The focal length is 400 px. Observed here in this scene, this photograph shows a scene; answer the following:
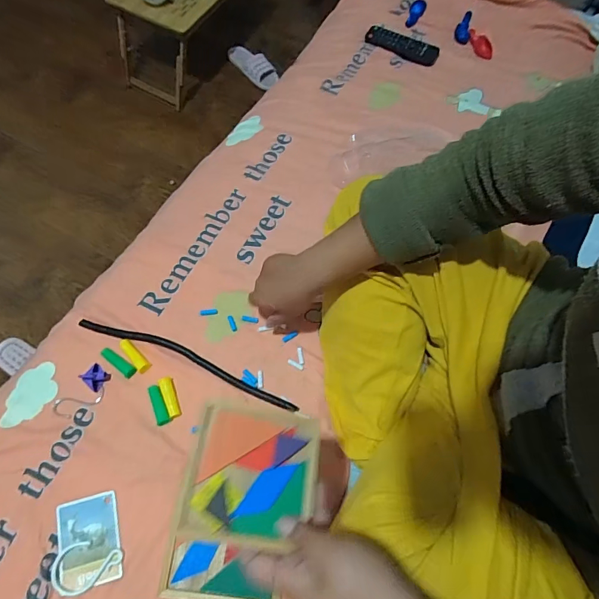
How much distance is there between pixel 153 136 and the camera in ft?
4.548

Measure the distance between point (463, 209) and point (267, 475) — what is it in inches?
12.36

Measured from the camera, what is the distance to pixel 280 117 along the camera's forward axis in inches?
32.53

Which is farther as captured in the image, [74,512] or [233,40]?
[233,40]

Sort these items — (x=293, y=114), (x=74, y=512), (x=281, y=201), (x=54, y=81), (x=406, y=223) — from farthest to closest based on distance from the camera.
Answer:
(x=54, y=81), (x=293, y=114), (x=281, y=201), (x=74, y=512), (x=406, y=223)

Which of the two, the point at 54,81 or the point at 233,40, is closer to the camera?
the point at 233,40

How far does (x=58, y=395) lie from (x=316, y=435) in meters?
0.418

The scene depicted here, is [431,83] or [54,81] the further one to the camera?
[54,81]

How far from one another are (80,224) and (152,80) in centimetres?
63.3

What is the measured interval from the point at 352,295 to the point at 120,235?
973 millimetres

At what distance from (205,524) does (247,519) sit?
32mm

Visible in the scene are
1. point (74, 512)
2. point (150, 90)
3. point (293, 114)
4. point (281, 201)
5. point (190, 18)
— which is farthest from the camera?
point (150, 90)

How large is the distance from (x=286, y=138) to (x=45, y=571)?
2.535 ft

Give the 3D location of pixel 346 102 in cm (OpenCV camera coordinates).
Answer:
(10.2, -42.2, 85.7)

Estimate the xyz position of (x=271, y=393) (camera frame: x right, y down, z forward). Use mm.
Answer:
(-41, 138, 585)

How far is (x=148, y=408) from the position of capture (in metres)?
0.572

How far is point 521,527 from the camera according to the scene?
1.252 ft

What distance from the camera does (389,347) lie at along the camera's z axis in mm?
516

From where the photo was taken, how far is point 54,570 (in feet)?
1.588

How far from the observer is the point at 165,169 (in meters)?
1.342

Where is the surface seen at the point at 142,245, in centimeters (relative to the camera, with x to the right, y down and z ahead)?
(-27.6, -9.5, 70.1)

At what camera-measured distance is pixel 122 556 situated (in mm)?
497

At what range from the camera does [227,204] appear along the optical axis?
2.394 feet
